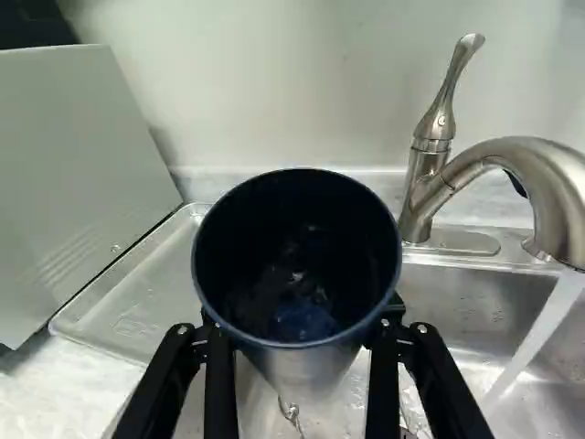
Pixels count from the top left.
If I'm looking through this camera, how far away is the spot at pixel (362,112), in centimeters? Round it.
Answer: ~37 cm.
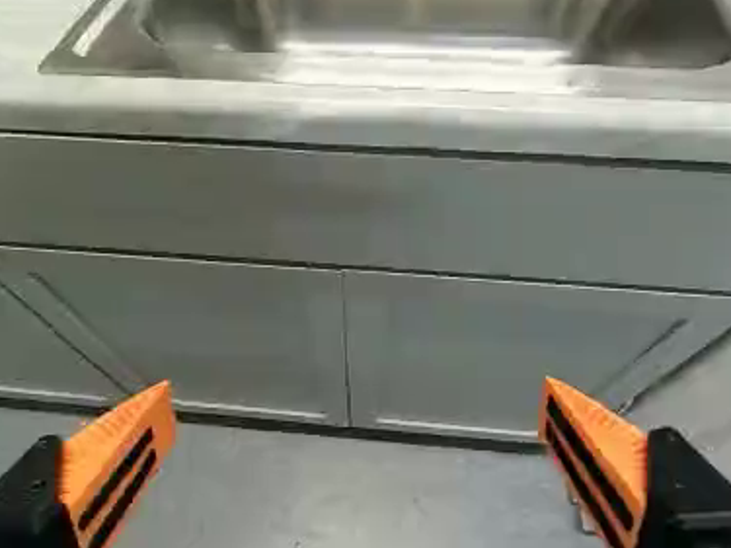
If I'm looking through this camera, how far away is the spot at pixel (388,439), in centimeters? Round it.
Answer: ~100 cm.
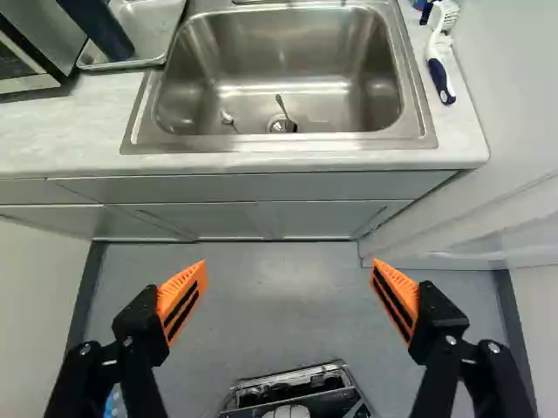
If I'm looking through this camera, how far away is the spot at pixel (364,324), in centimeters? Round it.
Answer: ~105 cm.
